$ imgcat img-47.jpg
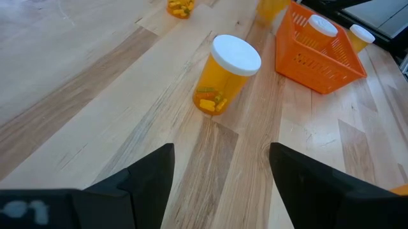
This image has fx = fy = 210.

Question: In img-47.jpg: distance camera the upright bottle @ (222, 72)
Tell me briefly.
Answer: Estimated at 0.169 metres.

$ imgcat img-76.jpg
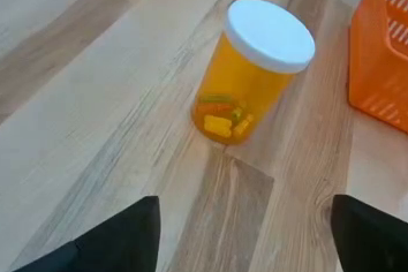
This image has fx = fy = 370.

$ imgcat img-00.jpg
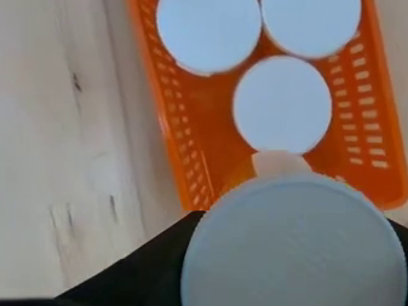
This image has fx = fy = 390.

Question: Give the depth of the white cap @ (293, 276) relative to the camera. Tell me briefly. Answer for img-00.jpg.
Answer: 0.076 metres, roughly.

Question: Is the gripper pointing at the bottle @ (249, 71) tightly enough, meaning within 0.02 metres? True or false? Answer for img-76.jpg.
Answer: False

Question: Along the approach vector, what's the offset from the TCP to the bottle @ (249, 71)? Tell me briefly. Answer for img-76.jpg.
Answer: 0.075 metres from the fingertips.

